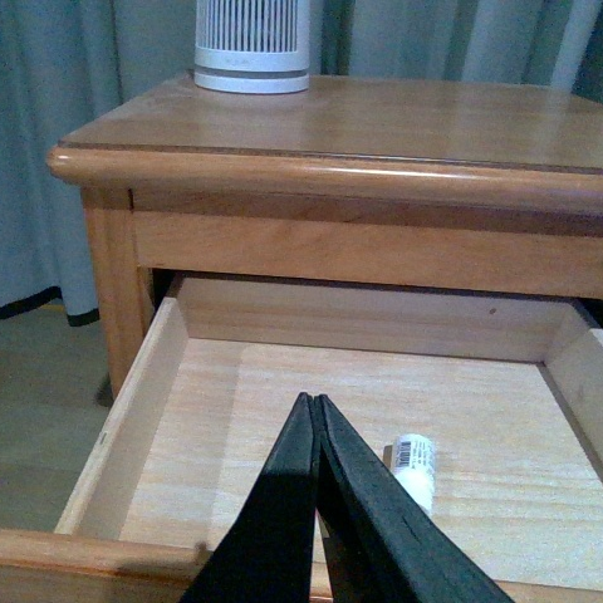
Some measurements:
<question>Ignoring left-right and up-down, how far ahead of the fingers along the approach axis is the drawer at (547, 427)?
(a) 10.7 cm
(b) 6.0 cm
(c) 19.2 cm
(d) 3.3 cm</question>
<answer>c</answer>
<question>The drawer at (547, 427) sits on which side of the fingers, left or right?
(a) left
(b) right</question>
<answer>b</answer>
